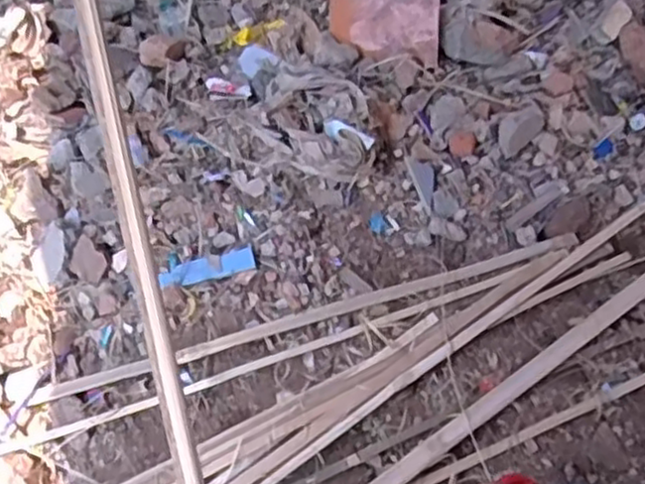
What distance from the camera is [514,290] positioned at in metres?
1.032

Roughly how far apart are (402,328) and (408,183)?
0.263 m

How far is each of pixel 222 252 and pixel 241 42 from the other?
1.465 feet

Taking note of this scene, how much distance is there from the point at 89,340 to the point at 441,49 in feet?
2.574

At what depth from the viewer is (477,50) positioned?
1272 millimetres

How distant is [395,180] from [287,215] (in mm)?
187

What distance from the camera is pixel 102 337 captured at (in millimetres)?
1066

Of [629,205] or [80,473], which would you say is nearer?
[80,473]

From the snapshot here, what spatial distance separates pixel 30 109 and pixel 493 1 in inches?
33.67

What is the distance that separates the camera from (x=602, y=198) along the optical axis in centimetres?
112.8

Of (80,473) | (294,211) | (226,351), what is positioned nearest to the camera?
(80,473)

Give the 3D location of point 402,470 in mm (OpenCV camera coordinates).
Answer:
(100, 287, 887)

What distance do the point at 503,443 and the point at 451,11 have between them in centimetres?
75.7

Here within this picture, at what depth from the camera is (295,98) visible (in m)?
1.191

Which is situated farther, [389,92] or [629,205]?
[389,92]

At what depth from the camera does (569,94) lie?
1.227m

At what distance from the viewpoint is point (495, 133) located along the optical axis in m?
1.200

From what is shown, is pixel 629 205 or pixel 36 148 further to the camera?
pixel 36 148

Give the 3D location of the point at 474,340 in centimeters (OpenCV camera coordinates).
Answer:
(21.6, 14.0, 100.8)

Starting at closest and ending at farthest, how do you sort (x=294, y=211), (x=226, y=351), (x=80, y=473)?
(x=80, y=473)
(x=226, y=351)
(x=294, y=211)

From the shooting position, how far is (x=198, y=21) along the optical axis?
1.429 metres

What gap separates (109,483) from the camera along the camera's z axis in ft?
3.091

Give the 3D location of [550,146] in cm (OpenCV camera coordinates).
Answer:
(38.0, -15.9, 119.2)
